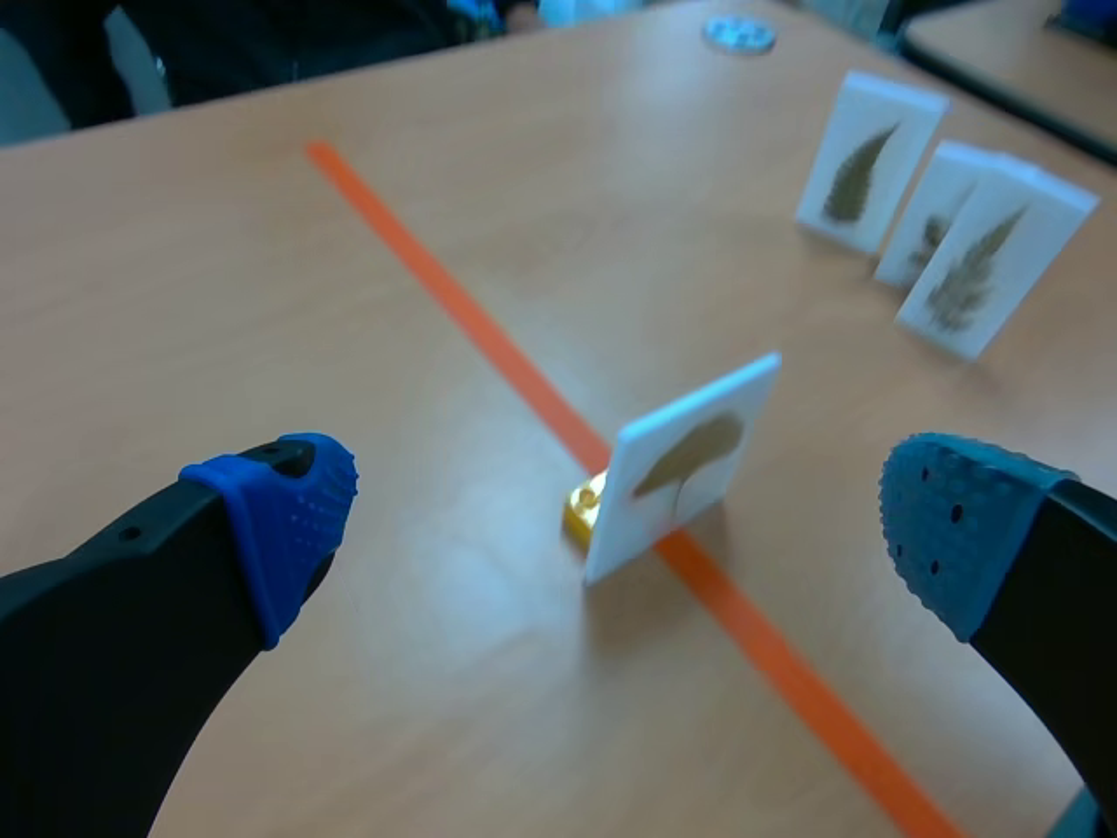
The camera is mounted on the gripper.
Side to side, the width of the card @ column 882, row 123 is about 6.3 centimetres.
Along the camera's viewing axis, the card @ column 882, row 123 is 43.8 centimetres out.
